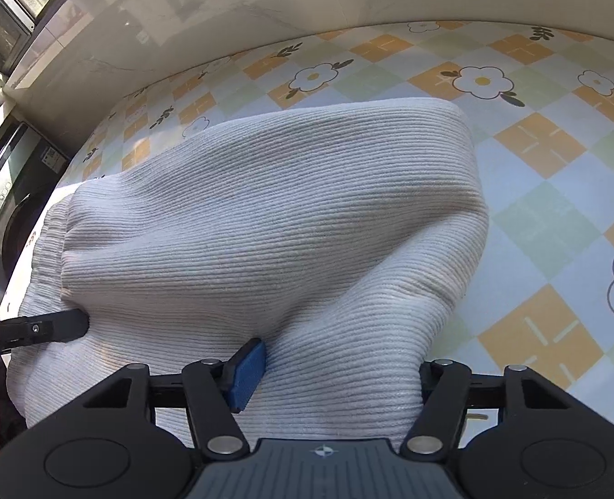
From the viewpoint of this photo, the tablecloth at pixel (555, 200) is 0.172 m away.
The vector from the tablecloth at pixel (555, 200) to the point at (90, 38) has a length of 0.763 m.
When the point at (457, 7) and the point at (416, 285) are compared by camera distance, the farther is the point at (457, 7).
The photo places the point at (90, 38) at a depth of 0.471 m.
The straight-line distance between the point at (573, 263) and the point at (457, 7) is 0.324 m.
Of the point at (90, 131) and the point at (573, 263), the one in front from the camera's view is the point at (573, 263).
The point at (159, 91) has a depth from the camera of 0.524 m.
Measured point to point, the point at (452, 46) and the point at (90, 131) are 0.932 m apart.
